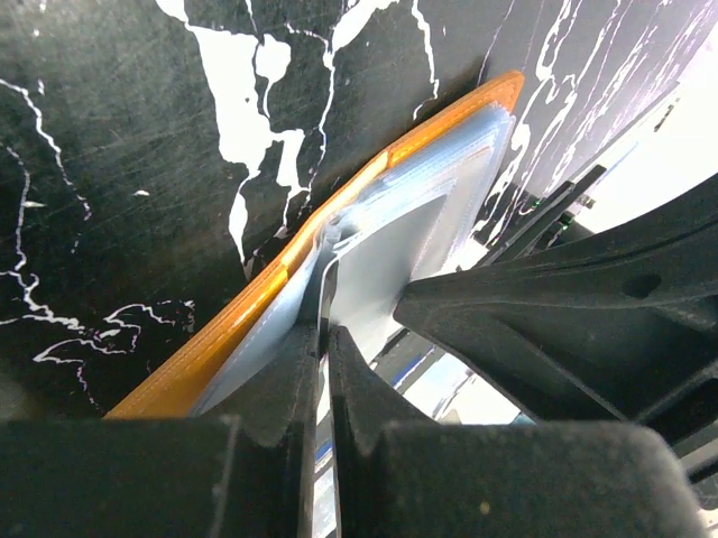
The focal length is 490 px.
Operator: In the actual world, pixel [397, 296] is how far from pixel [710, 221]?
Robot: about 9.8 centimeters
Operator: In the actual world, pixel [294, 348] is how far from pixel [684, 123]?
Robot: about 62.8 centimeters
Operator: In the actual world, pixel [540, 183] is how far from pixel [707, 57]?
Robot: about 36.3 centimeters
Operator: Depth ordering question: pixel [540, 183] in front of pixel [707, 57] relative to the camera? Return a boolean.
Robot: true
